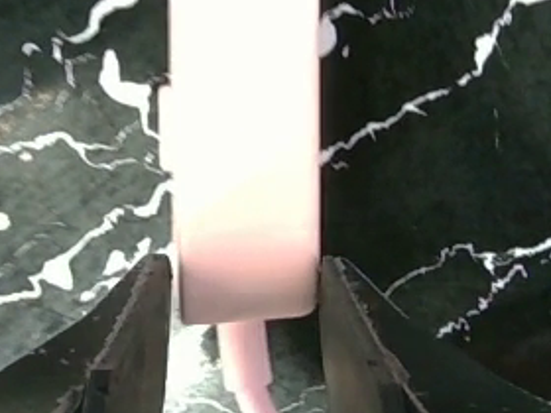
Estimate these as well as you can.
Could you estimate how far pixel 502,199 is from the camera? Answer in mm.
~182 millimetres
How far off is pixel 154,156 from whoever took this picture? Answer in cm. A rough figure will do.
~19 centimetres
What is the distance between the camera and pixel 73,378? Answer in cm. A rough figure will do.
~9 centimetres
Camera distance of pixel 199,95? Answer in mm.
~139 millimetres
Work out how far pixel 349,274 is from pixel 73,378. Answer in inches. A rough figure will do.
~2 inches
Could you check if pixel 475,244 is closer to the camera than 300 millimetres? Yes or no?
Yes
